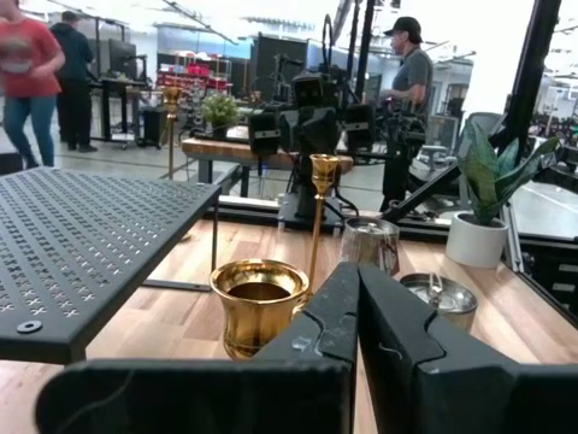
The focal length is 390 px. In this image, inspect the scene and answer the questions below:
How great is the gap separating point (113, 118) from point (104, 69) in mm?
527

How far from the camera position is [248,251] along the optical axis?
0.660 m

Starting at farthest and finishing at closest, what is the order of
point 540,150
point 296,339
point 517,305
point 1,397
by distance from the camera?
point 540,150 > point 517,305 > point 1,397 > point 296,339

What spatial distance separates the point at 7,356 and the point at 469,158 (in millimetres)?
646

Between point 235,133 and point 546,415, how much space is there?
7.230ft

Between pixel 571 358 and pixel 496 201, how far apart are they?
28.9cm

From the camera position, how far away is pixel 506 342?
0.446m

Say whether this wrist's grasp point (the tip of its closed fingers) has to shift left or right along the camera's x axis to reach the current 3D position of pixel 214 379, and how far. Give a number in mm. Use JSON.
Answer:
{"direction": "left", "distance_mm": 26}

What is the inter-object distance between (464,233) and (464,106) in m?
3.516

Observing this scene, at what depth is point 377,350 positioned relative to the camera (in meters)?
0.080

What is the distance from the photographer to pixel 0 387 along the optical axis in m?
0.332

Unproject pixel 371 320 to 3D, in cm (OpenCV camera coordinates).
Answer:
(1.8, 2.2, 8.3)

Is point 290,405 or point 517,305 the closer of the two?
point 290,405

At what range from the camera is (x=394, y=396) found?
0.069 meters

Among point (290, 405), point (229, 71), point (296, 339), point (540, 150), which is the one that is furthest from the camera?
point (229, 71)

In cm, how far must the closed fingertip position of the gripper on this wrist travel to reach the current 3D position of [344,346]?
4.7

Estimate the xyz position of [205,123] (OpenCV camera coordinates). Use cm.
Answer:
(-46.0, -51.8, 221.8)

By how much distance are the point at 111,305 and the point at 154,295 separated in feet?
0.896

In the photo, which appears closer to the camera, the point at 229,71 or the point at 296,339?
the point at 296,339

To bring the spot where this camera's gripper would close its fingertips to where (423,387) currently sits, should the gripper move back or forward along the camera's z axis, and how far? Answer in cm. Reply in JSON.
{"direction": "back", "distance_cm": 5.4}

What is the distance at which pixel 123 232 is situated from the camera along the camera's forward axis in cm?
31.7

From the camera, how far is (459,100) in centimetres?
367.6

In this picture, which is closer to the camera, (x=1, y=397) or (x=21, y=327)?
(x=21, y=327)

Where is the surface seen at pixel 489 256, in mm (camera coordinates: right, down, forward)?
(354, 69, 661)

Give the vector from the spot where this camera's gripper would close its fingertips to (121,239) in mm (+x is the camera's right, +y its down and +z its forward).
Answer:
(-144, -3, 195)

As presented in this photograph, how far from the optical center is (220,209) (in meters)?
0.822

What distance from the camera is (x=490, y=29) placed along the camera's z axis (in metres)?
3.441
